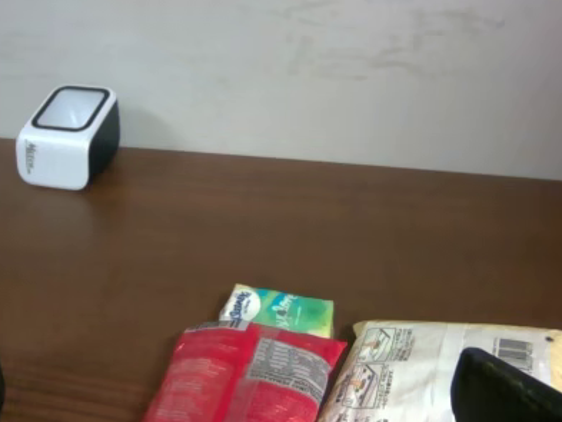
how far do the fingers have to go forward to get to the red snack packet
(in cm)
10.1cm
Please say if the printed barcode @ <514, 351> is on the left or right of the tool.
right
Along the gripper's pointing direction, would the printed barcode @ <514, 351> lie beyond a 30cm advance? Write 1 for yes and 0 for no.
0
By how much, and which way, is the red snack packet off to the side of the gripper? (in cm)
right: 0.4cm
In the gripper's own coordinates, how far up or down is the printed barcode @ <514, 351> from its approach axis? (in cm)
down: 10.7cm
